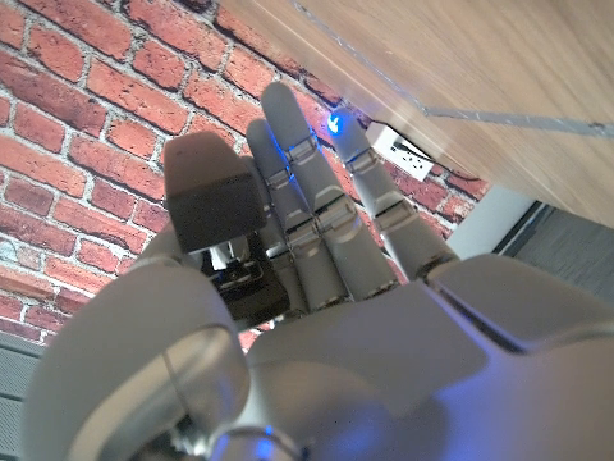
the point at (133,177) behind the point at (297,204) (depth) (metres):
0.45
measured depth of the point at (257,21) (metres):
0.45
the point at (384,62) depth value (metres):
0.30
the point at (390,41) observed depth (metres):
0.25
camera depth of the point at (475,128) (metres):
0.32
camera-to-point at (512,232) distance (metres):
1.72
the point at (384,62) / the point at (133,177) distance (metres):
0.52
